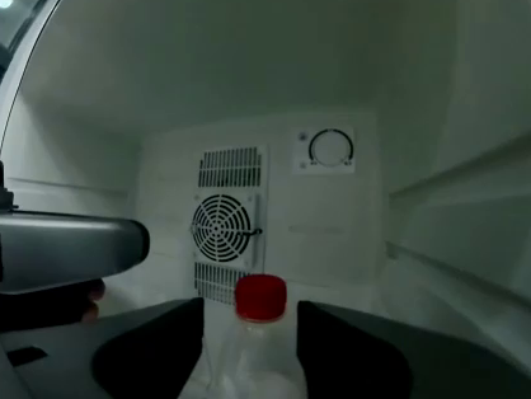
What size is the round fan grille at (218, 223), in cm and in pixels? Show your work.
Real span ≈ 8.4 cm
Opposite edges: (204, 198), (237, 257)
Span in the image = sqrt((237 - 204)^2 + (257 - 198)^2) = 68 px
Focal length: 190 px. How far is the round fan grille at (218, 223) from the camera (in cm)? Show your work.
Depth = focal length * real span / span in the image = 190 * 8.4 / 68 = 23.5 cm
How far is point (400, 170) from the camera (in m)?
0.122
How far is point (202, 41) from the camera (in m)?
0.110
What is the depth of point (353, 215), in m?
0.173
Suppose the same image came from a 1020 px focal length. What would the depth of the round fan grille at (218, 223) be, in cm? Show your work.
Depth = focal length * real span / span in the image = 1020 * 8.4 / 68 = 126.0 cm
